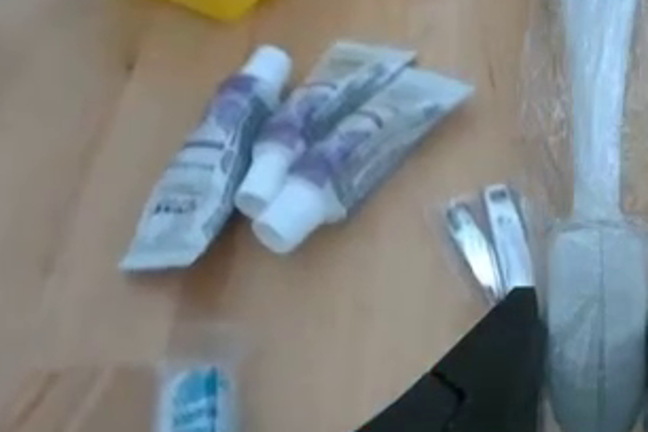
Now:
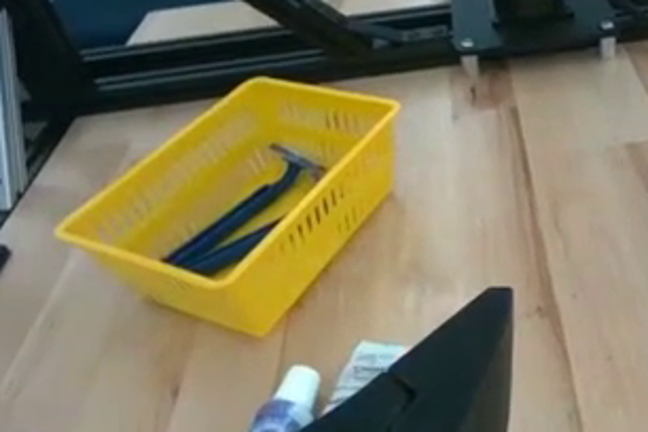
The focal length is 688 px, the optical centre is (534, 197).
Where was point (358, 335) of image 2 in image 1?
[338, 32]
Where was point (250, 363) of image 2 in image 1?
[216, 43]
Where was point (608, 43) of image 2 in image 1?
out of view
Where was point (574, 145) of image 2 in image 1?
out of view
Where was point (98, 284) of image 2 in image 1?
out of view
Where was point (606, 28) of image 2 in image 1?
out of view
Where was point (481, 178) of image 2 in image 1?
out of view
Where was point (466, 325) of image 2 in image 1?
on the gripper
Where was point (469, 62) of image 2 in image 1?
out of view
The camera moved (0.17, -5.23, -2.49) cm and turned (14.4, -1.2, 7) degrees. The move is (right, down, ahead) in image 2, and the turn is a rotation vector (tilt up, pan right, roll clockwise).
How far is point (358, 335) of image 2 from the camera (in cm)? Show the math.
In image 1: (338, 32)
Lens distortion: small
With the camera's turn undone = (338, 32) rotated by (-14.4, 1.2, -7) degrees = (350, 231)
Disparity in y = 231 − 335 = -104 px
Pixels from centre = 231 − 197 = 34 px
Depth = (focal length × move down − pixels from centre × move ahead) / disparity = (688 × (-5.23) − 34 × (-2.49)) / (-104) = (-3598.24 − (-84.66)) / (-104) = -3513.58 / (-104) = 33.8 cm
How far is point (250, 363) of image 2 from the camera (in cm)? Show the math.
In image 1: (216, 43)
Lens distortion: small
With the camera's turn undone = (216, 43) rotated by (-14.4, 1.2, -7) degrees = (233, 256)
Disparity in y = 256 − 363 = -107 px
Pixels from centre = 256 − 197 = 59 px
Depth = (focal length × move down − pixels from centre × move ahead) / disparity = (688 × (-5.23) − 59 × (-2.49)) / (-107) = (-3598.24 − (-146.91)) / (-107) = -3451.33 / (-107) = 32.3 cm
